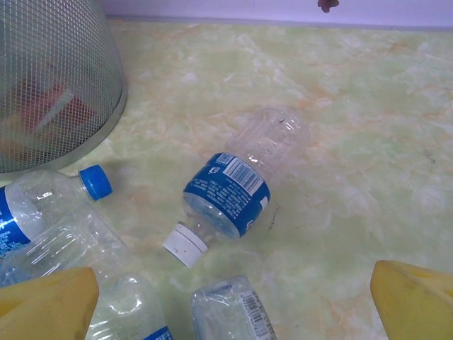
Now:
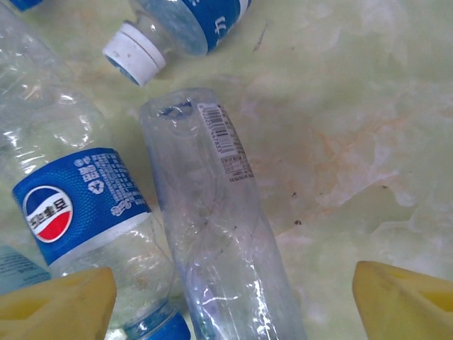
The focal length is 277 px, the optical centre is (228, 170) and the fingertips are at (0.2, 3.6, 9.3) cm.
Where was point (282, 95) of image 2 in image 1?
[293, 267]
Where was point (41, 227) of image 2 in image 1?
out of view
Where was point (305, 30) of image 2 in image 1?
[305, 213]
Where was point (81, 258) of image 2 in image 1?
out of view
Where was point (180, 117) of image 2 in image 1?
[225, 304]
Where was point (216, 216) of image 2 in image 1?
out of view
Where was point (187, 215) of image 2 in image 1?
out of view
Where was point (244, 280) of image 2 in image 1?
out of view
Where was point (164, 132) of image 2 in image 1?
[212, 316]
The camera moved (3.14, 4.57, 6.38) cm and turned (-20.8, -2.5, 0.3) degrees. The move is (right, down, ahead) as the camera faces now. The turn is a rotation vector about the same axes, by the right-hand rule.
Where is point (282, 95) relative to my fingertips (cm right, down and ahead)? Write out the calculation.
Match in image 1: (293, 267)
Lens distortion: small
With the camera's turn undone = (293, 267) rotated by (20.8, 2.5, -0.3) degrees = (302, 163)
Parallax in y = 163 - 95 = 68 px
Pixels from centre = 163 - 170 = -7 px
Depth = (focal length × move down - pixels from centre × move ahead) / parallax = (277 × 4.57 - (-7) × 6.38) / 68 = (1265.89 - (-44.66)) / 68 = 1310.55 / 68 = 19.3 cm
Right of the camera = (x - centre x) × depth / focal length = (282 - 228) × 19.3 / 277 = 3.8 cm
Down from the camera = (y - centre y) × depth / focal length = (95 - 170) × 19.3 / 277 = -5.2 cm
Offset = (right, down, depth) - fingertips = (3.8, -5.2, 19.3) - (0.2, 3.6, 9.3) = (3.6, -8.8, 10.0) cm
Between the fingers? no
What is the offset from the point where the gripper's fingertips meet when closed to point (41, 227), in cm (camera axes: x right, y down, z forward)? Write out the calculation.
Match in image 1: out of view, so can't triangulate
Depth ≈ 12.9 cm
Right of the camera ≈ -8.9 cm
Down from the camera ≈ 2.7 cm
Offset = (right, down, depth) - fingertips = (-8.9, 2.7, 12.9) - (0.2, 3.6, 9.3) = (-9.1, -0.9, 3.6) cm
Between the fingers? no
